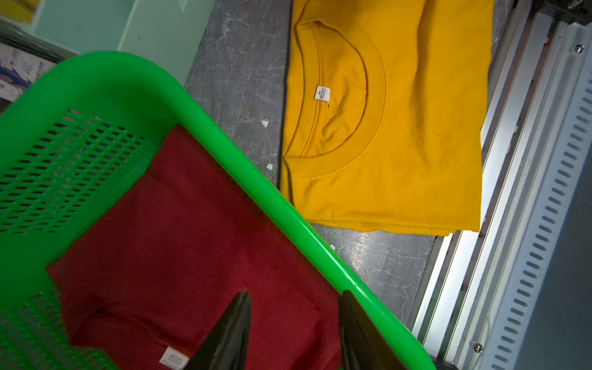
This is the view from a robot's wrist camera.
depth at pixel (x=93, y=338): 19.3 centimetres
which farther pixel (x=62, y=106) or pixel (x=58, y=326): Pixel (x=58, y=326)
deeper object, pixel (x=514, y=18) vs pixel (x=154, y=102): Pixel (x=514, y=18)
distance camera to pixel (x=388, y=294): 24.5 centimetres
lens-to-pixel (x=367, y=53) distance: 23.7 centimetres
